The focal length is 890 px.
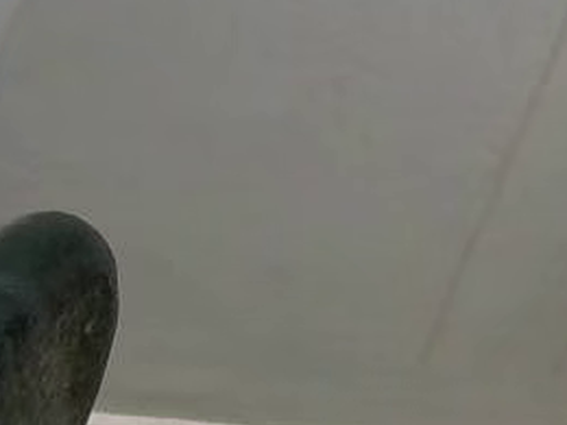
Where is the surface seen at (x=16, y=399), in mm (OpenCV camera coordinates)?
(-21, 15, 72)

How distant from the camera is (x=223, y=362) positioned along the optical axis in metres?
0.95

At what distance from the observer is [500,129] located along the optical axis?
810 millimetres

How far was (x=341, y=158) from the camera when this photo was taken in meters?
0.81

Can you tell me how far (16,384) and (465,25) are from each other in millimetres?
711

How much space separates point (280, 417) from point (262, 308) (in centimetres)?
17.5

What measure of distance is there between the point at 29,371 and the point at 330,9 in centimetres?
66.8

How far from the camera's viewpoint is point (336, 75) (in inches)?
29.76

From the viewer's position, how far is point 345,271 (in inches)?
35.02

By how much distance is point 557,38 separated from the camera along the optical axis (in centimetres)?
75.6

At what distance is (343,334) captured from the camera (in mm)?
943

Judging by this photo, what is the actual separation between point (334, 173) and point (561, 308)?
0.32 m

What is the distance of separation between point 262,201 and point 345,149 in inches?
3.65

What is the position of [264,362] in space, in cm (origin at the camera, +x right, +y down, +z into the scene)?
(-1.9, 16.2, 95.7)

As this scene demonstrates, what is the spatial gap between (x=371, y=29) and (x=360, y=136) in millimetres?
107

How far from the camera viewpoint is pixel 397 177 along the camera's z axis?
0.83 metres

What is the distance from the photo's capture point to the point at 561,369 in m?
1.02

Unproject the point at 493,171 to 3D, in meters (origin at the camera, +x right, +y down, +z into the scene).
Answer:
(0.202, -0.040, 0.836)
